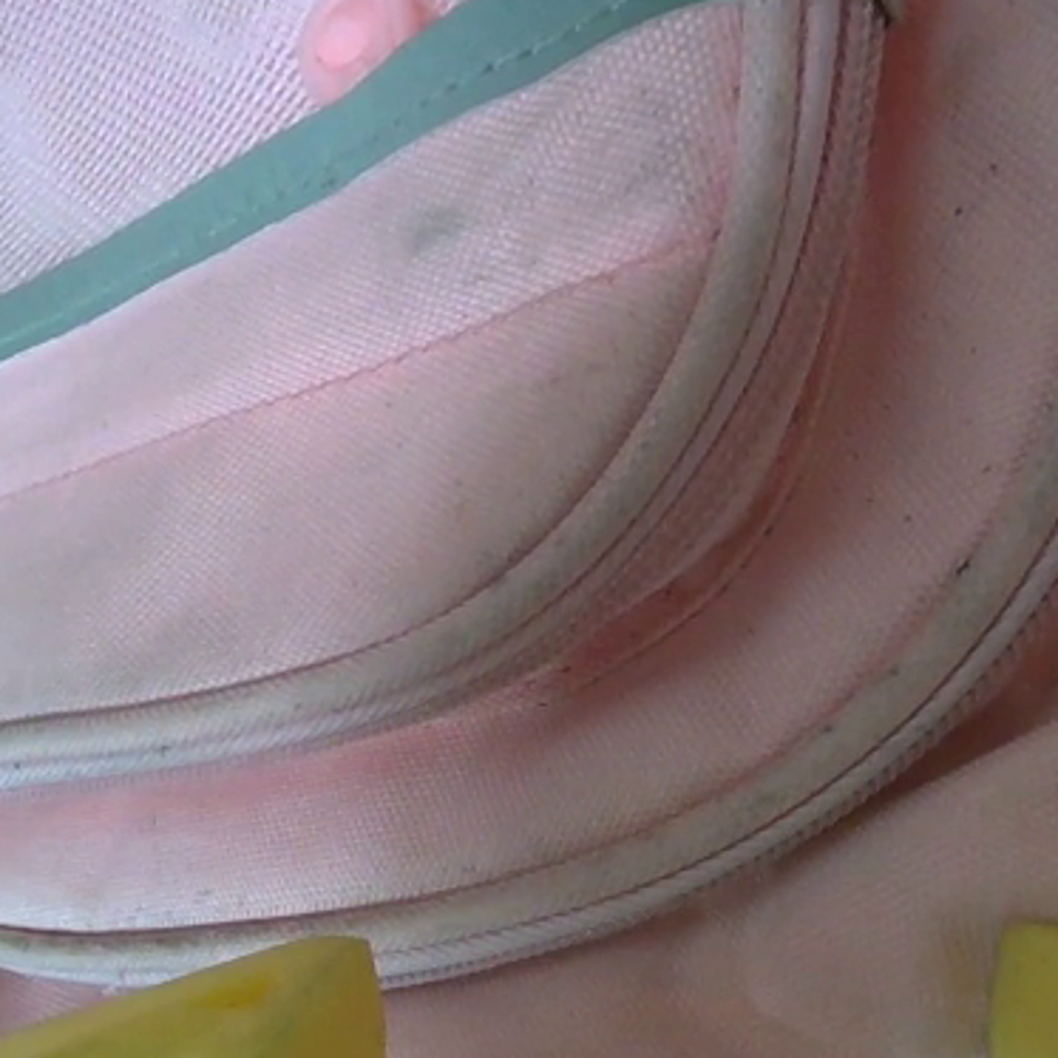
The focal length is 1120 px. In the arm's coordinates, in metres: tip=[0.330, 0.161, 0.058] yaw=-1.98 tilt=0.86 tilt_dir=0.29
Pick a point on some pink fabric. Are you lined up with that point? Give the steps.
Pink fabric: at (690, 1019)
Where the gripper would land, going straight down: (743, 972)
Offset right in the picture ~ -0.005 m
Offset up in the picture ~ -0.004 m
Picture right, in the arm's axes = (cos(yaw), sin(yaw)) = (cos(-1.98), sin(-1.98)) = (-0.398, -0.917)
Picture up, in the arm's axes = (-sin(yaw), cos(yaw)) = (0.917, -0.398)
Move = offset right * picture right + offset up * picture up = -0.005 * (-0.398, -0.917) + (-0.004) * (0.917, -0.398) = (-0.002, 0.006) m
Target = tip + move = (0.330, 0.161) + (-0.002, 0.006) = (0.328, 0.167) m
Distance to move = sqrt((-0.002)**2 + 0.006**2) = 0.006 m
Lined up (within 0.02 m)? 0.006 < 0.02, so yes
